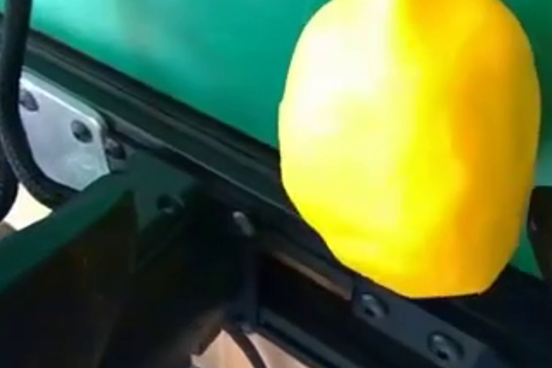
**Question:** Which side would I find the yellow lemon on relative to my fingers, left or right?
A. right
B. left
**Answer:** A

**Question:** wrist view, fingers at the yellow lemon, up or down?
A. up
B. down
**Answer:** A

